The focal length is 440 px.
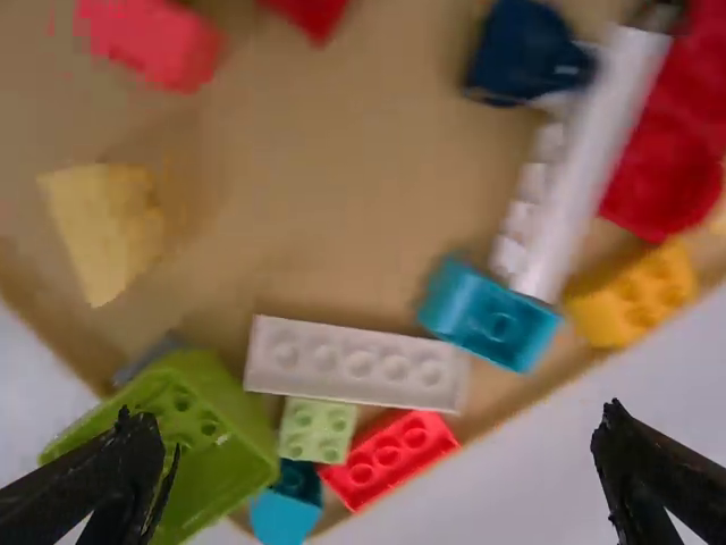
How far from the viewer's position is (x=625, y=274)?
196 mm

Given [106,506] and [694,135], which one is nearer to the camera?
[106,506]

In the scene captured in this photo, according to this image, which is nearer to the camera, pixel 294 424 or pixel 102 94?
pixel 102 94

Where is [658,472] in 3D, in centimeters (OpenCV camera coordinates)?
(4.9, 3.3, 7.5)

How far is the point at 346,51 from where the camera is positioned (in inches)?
6.82

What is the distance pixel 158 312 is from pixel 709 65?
242mm

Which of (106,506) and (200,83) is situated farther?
(200,83)

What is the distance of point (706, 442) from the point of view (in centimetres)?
25.7

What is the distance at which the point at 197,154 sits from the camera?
17.7 centimetres

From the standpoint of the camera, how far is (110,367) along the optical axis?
7.81 inches

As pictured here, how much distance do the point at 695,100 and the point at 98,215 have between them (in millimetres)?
222

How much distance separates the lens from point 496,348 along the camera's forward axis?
19.6cm

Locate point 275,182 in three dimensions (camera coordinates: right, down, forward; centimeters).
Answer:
(-4.1, -3.9, 18.4)

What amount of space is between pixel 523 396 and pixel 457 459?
0.050m

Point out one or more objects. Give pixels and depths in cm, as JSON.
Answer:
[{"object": "yellow block", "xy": [106, 227], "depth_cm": 14.8}, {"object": "yellow-orange block", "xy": [635, 298], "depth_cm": 19.7}, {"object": "teal block", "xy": [488, 312], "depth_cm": 19.3}, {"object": "white block", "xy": [354, 363], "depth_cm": 19.6}]

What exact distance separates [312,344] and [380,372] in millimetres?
33

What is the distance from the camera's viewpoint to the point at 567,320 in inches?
8.53

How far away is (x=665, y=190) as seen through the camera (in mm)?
178
